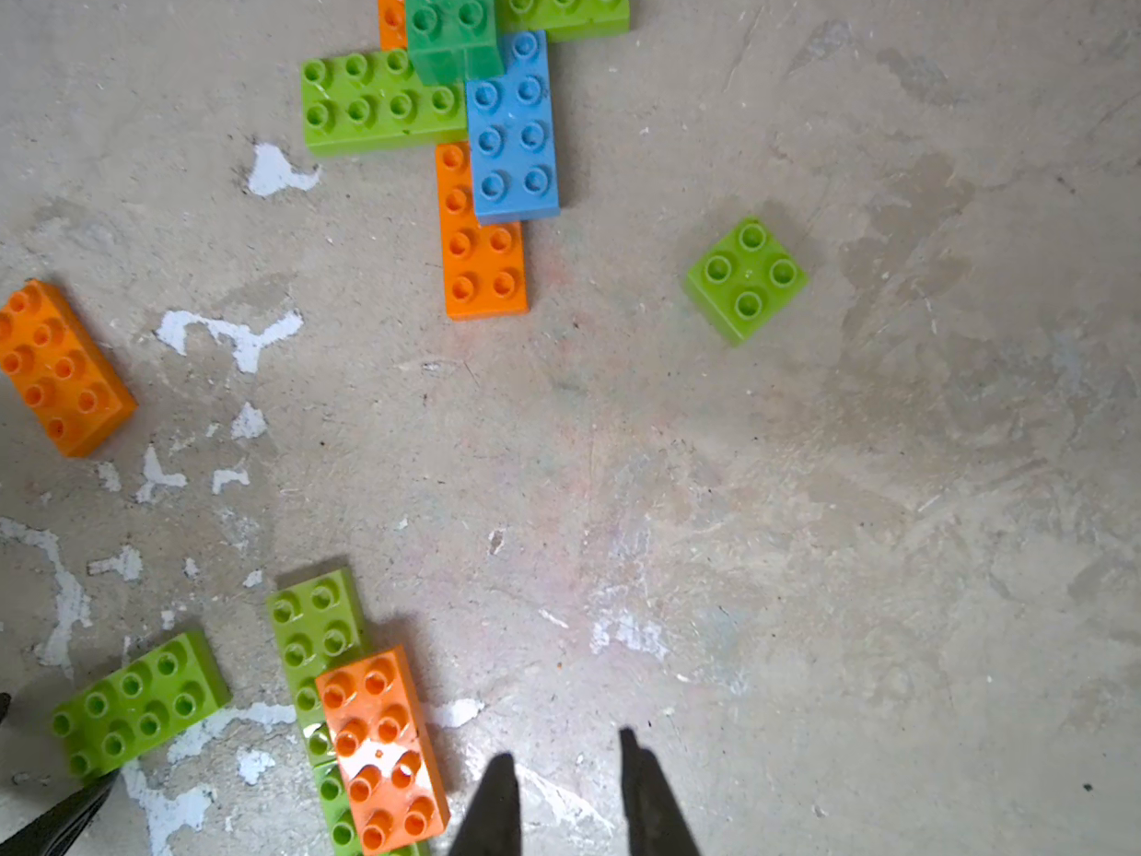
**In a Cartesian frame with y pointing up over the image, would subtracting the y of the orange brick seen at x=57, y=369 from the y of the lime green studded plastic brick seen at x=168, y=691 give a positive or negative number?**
negative

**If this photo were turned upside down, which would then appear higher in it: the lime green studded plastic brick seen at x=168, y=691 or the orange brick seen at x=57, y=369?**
the lime green studded plastic brick

